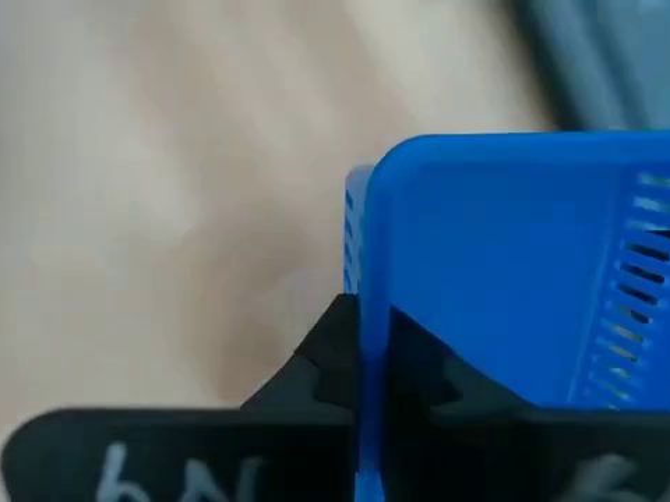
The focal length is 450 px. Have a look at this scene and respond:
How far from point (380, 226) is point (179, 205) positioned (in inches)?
6.83

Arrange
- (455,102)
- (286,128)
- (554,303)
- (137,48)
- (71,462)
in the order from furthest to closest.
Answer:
(455,102), (286,128), (137,48), (554,303), (71,462)

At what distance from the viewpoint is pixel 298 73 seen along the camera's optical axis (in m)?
0.26

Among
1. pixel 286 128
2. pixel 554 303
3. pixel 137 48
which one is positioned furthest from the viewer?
pixel 286 128

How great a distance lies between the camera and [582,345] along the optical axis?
0.649ft

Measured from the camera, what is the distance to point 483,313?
18.7 cm

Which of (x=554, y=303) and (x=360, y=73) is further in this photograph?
(x=360, y=73)

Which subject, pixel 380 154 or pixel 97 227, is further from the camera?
pixel 380 154

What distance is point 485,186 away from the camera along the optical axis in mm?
177

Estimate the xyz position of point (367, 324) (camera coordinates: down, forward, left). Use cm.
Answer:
(1.3, 8.3, -0.6)

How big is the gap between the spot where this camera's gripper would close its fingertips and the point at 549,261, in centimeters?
11.5

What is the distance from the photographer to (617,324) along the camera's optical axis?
0.19 metres

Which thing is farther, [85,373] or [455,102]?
[455,102]

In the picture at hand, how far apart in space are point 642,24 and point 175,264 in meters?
0.40

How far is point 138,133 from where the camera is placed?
21.9cm

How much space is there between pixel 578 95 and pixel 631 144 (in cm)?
30.0

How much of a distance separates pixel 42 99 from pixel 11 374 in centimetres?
12.9

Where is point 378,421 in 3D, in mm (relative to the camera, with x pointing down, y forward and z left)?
(30, 81, -8)

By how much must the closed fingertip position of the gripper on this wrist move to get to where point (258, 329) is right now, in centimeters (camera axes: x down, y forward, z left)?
(2.4, 13.5, 4.4)

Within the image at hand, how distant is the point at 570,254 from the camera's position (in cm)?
18.8

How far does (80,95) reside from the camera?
0.684ft

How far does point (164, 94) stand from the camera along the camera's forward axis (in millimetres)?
224

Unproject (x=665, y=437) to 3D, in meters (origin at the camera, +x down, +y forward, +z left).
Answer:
(0.014, 0.036, -0.025)

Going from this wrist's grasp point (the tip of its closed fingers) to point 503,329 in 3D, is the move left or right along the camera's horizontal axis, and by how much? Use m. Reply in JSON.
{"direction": "right", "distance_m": 0.066}

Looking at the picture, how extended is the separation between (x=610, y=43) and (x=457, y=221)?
0.28 metres

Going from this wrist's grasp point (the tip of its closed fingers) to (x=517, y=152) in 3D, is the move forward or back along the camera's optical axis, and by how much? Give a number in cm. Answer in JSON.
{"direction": "back", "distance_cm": 3.1}

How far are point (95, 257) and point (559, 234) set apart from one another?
0.678ft
